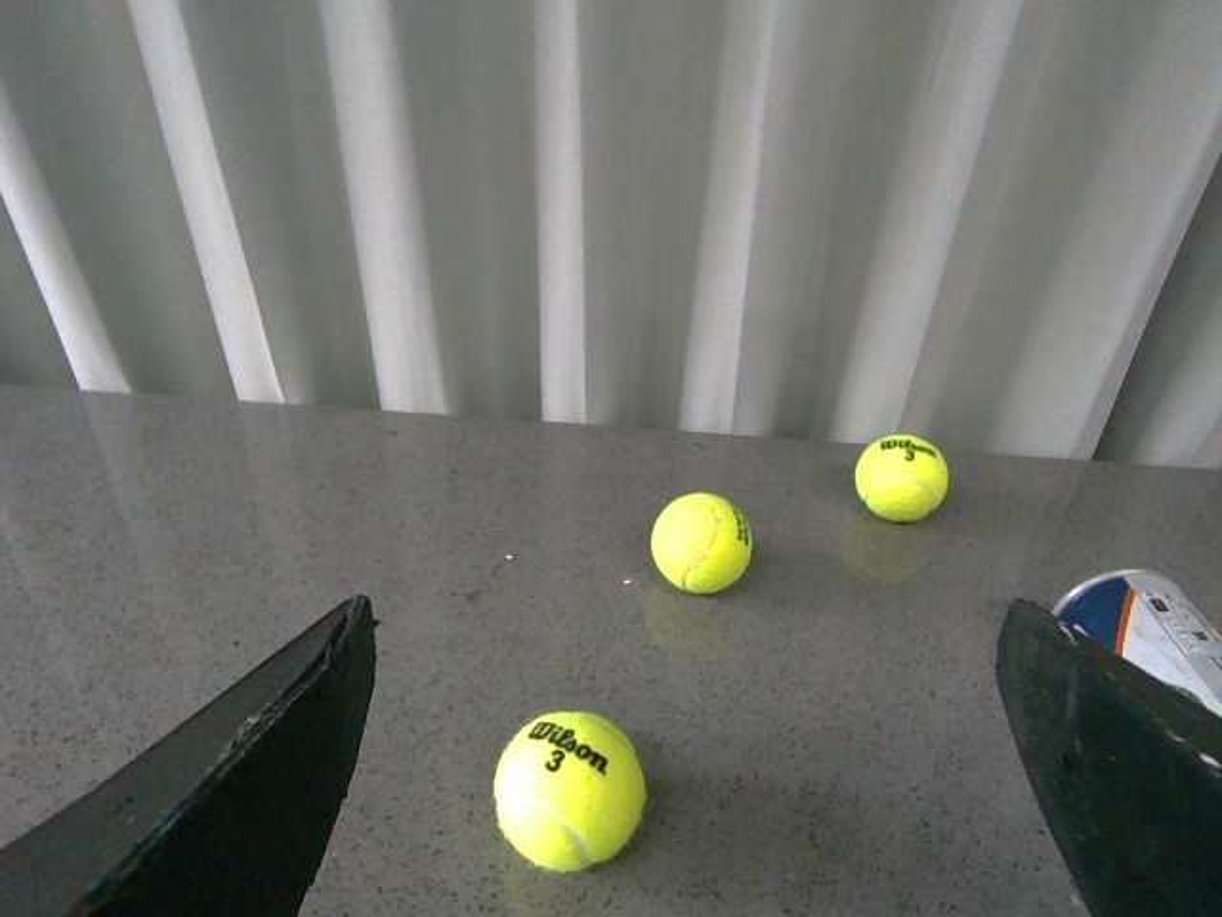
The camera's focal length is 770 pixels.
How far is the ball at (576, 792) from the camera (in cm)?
34.1
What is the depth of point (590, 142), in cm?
57.4
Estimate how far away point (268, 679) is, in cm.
8.0
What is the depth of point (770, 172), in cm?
58.0
